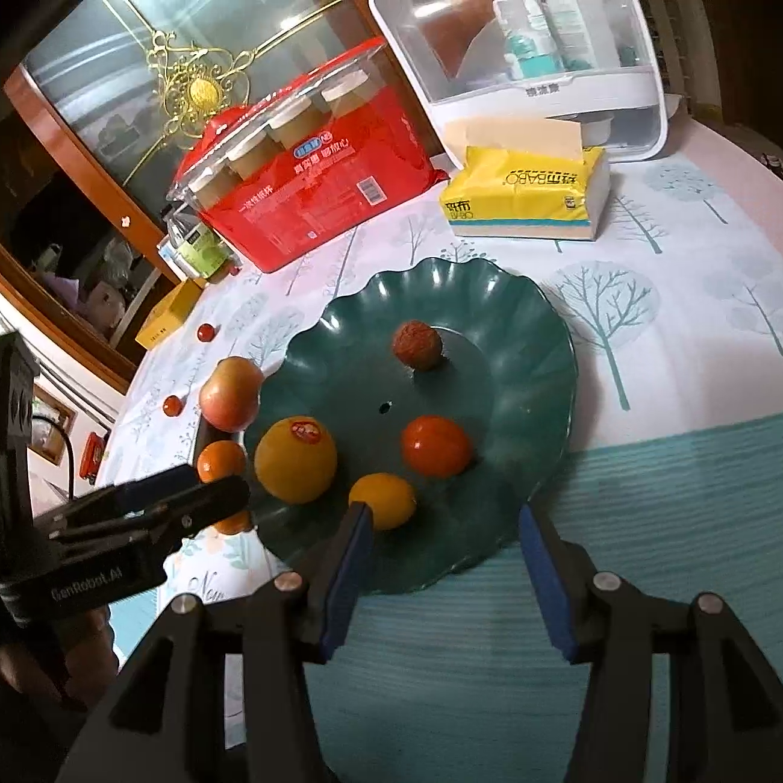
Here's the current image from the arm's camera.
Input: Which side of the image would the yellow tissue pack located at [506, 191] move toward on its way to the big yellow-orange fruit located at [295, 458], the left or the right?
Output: left
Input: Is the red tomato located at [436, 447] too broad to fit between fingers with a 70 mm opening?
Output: nope
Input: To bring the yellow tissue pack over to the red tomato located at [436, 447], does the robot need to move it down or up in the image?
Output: down
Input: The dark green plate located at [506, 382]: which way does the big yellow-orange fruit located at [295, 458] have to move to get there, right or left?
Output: right
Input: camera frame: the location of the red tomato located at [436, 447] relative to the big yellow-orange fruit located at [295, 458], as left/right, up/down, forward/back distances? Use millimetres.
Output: 83 to the right, then 9 up, then 18 back
